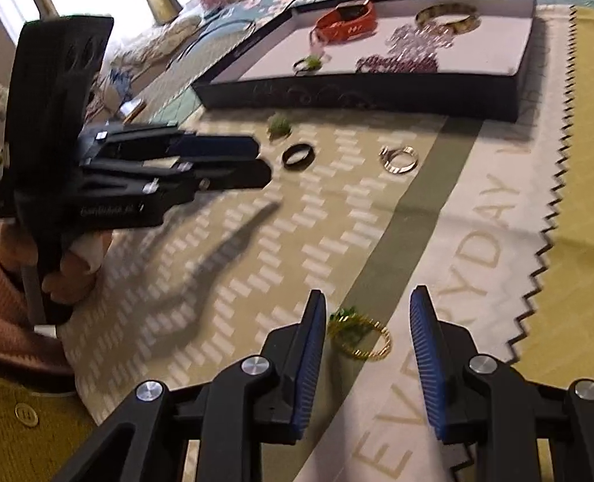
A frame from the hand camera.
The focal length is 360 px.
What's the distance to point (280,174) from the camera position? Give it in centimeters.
22.1 cm
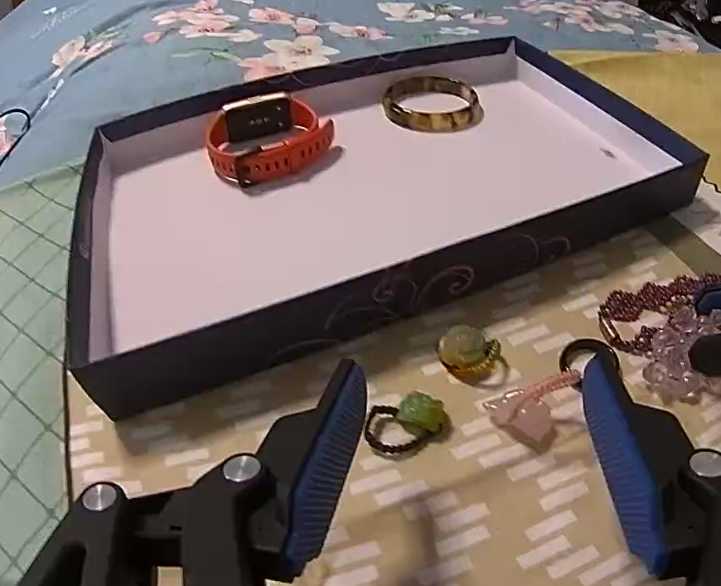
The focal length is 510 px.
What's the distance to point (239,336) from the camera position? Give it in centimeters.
16.6 cm
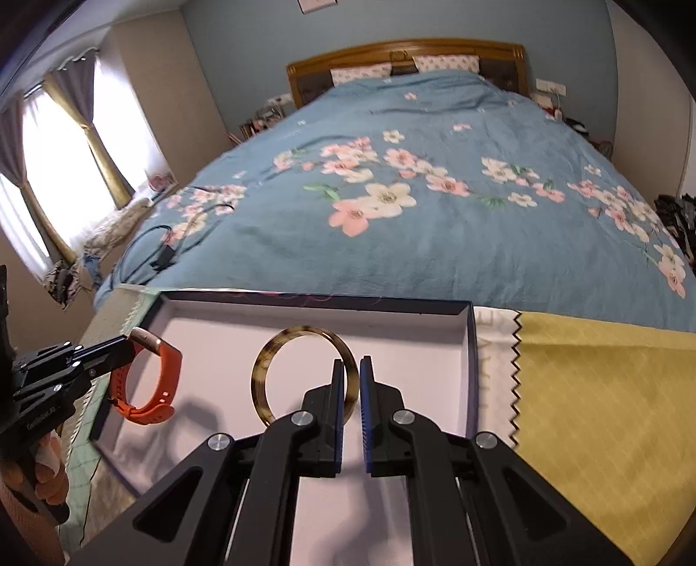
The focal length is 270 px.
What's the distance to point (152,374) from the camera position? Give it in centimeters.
20.7 cm
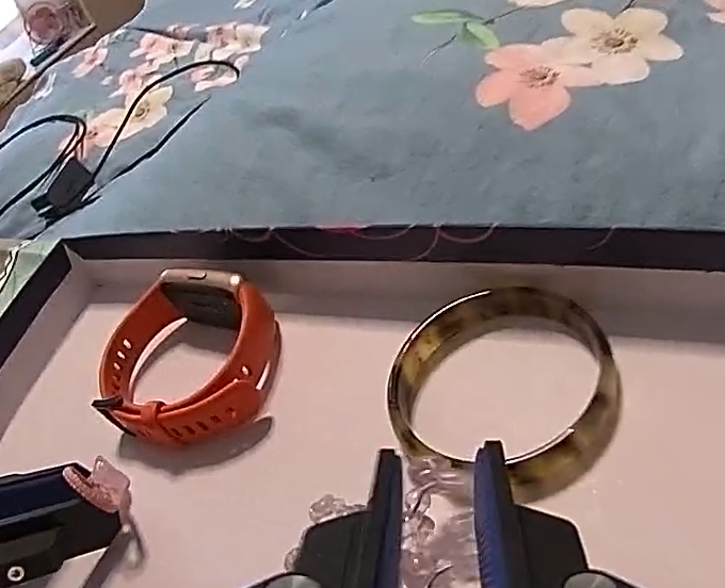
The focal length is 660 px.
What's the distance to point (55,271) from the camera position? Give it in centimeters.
27.8 cm
